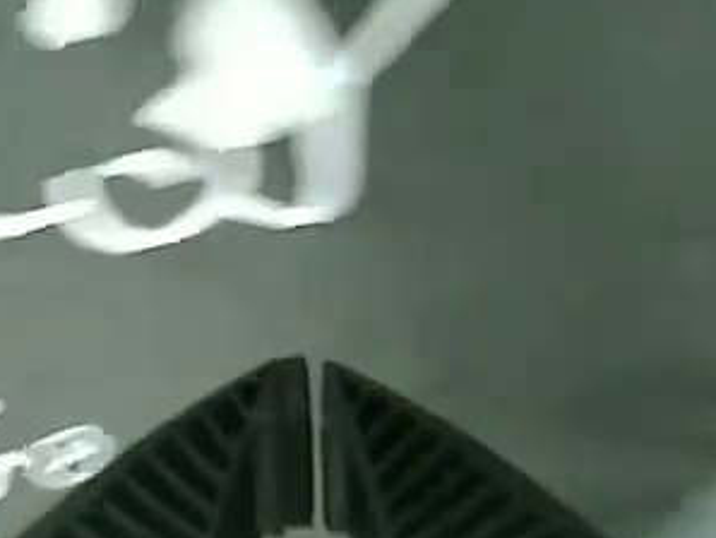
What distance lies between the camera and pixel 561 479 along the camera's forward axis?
210 millimetres

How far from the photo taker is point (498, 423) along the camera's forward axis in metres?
0.205

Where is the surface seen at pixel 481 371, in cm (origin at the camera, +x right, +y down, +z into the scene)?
(2.3, 1.9, 20.1)

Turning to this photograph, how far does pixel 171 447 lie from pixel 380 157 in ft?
0.272

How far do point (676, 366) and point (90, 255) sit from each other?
10.8cm

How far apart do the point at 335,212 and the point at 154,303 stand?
3.7 centimetres

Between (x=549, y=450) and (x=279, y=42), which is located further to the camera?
(x=549, y=450)

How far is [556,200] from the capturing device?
0.616ft

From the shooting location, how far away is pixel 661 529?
21.3cm

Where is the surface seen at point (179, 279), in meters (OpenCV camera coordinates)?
(-0.032, 0.002, 0.195)

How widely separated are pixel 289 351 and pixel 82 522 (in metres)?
0.099

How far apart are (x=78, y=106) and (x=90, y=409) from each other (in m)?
0.058

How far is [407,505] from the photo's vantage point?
10.8 centimetres

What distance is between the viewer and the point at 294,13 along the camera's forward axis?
0.176 meters

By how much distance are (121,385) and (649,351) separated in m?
0.098

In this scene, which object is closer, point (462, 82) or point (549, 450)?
point (462, 82)

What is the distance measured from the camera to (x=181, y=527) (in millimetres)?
103

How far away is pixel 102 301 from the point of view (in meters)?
0.197

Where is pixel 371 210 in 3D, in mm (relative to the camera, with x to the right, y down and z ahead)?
(2, -10, 189)

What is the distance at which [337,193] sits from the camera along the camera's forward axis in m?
0.188
